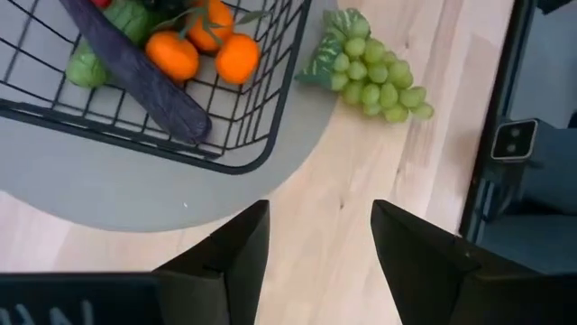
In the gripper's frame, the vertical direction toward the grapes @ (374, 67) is up.
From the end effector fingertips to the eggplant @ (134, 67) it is 19 cm.
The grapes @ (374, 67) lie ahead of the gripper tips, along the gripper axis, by 20 cm.
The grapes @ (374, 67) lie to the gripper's right.
